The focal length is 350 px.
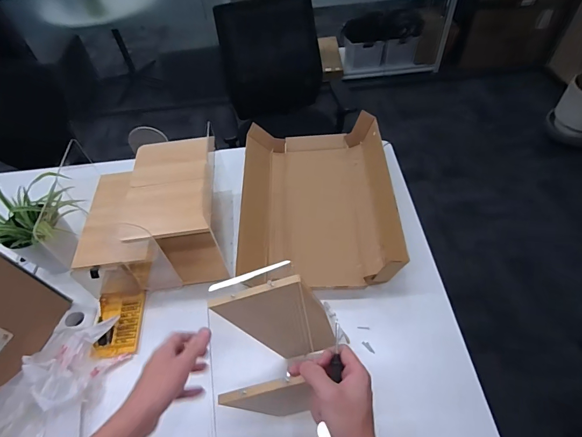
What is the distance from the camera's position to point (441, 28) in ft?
7.58

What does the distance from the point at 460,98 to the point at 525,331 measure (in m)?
1.55

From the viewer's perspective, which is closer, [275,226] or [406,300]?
[406,300]

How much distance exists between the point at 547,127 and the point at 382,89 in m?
1.01

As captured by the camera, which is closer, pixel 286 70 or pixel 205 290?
pixel 205 290

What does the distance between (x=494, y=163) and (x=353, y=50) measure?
4.015ft

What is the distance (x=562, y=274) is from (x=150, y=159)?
1643 mm

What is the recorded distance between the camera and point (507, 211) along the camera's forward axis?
1.71m

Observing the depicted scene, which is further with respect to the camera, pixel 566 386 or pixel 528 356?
pixel 528 356

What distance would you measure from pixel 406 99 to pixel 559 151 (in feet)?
3.13

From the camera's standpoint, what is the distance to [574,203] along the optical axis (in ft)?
5.01

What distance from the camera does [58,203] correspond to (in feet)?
3.01

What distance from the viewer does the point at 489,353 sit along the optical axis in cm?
155.0

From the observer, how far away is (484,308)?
1.63 m

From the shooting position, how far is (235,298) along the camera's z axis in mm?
531

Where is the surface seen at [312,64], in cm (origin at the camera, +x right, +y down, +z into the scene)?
(10.8, -76.8, 176.4)

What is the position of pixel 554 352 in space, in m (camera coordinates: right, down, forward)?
(1.010, 0.513, 1.359)

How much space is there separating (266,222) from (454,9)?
211.3 centimetres

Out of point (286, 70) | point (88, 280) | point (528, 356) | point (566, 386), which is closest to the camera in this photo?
point (88, 280)

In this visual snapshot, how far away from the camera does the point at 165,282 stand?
0.95 m

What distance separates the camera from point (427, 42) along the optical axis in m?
2.37

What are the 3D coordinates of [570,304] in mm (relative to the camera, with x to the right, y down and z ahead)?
(1097, 338, 1388)

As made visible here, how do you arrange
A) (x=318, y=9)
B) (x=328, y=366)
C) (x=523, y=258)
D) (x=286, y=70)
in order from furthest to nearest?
(x=318, y=9) → (x=286, y=70) → (x=523, y=258) → (x=328, y=366)
